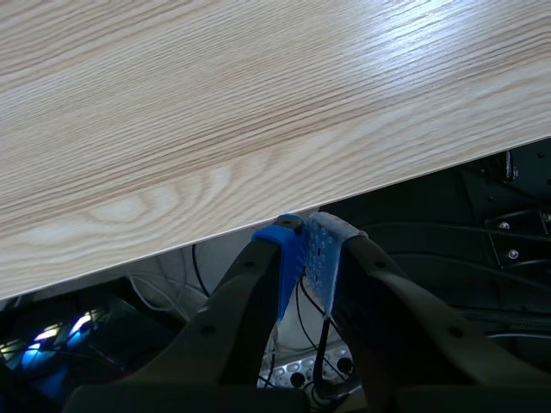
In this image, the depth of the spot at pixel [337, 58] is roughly 0.170 metres.
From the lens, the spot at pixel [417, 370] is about 0.067 metres away.
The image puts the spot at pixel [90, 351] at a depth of 0.830 metres.
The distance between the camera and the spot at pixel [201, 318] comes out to 0.067 metres.
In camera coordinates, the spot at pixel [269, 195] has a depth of 0.176 metres.
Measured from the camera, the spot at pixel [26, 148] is 0.201 metres away.
